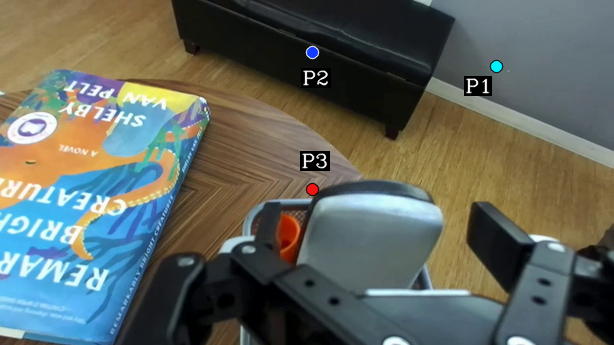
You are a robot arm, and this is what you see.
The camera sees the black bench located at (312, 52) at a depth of 1423 mm.
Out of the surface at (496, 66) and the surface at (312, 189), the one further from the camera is the surface at (496, 66).
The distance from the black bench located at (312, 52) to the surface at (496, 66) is 836 mm.
